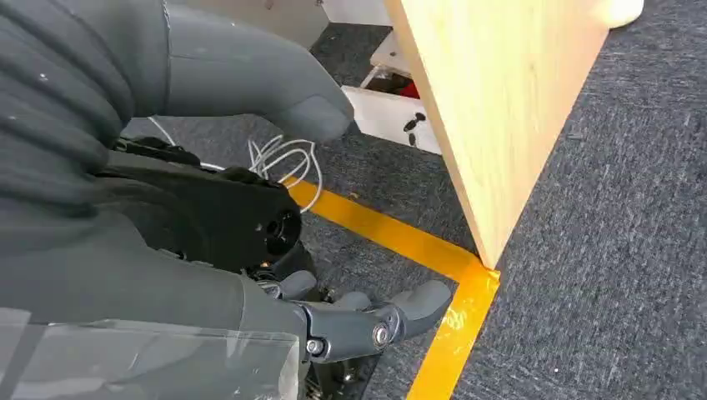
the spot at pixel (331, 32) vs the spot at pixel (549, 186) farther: The spot at pixel (331, 32)
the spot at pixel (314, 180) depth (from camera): 90.5 centimeters
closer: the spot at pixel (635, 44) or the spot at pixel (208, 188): The spot at pixel (208, 188)
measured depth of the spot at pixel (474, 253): 67.0 centimeters
